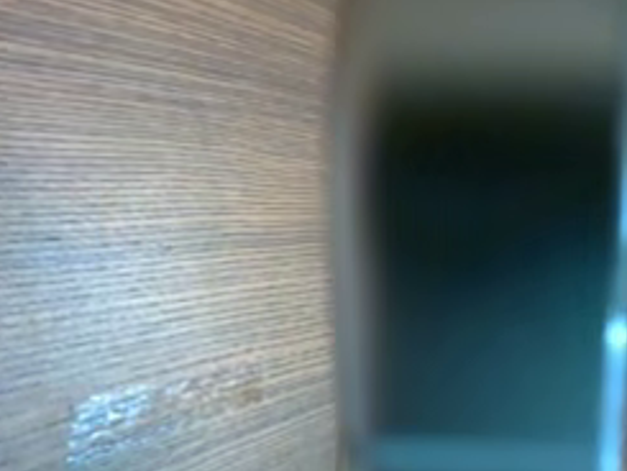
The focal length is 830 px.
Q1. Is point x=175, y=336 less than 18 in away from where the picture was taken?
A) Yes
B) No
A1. A

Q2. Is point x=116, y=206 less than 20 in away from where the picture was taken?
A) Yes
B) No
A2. A

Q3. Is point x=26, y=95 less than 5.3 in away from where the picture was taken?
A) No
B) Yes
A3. A

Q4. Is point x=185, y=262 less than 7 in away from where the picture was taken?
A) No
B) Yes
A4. A

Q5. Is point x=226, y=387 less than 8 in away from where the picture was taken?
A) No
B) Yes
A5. A

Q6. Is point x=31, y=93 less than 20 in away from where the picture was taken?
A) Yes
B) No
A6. A

